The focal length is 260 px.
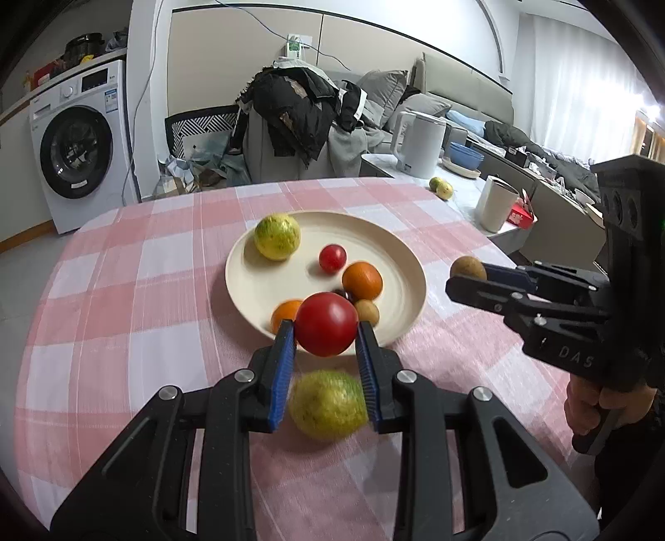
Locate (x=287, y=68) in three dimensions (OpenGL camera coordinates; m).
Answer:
(-0.168, 0.845, -0.892)

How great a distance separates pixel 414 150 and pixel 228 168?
3.634 feet

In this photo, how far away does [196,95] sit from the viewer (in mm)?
1258

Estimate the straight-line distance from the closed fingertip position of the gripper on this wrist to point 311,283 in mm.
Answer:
129

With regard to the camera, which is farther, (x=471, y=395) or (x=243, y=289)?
(x=243, y=289)

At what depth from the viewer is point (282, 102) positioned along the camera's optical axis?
875 millimetres

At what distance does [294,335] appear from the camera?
0.115 meters

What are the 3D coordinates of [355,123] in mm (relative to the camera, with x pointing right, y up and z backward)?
(143, 653, -1096)

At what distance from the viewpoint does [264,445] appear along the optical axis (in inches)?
5.43

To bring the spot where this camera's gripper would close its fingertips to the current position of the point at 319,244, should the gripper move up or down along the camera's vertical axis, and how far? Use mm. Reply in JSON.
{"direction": "up", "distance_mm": 53}

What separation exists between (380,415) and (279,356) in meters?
0.042

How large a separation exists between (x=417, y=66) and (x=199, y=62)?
172.9cm

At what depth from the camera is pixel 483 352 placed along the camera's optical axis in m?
0.210

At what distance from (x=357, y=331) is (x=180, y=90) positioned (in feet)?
5.991

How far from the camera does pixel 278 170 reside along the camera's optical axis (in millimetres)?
1096

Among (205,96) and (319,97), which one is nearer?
(319,97)

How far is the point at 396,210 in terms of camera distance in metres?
0.409

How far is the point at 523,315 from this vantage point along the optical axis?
0.348 feet

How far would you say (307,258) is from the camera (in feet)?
0.935

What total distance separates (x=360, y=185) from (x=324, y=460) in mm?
438

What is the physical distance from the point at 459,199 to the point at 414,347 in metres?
0.688

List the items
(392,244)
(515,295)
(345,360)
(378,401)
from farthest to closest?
1. (392,244)
2. (345,360)
3. (515,295)
4. (378,401)

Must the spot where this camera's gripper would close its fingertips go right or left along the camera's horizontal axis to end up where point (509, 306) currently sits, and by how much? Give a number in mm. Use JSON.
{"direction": "right", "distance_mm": 106}

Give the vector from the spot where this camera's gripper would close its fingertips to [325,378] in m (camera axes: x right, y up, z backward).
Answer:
(0.000, -0.036, -0.011)

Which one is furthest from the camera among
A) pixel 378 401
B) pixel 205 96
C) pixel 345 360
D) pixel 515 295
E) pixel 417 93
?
pixel 417 93

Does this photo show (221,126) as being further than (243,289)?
Yes

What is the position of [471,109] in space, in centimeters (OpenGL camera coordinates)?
(148.9, 153.3, -196.1)
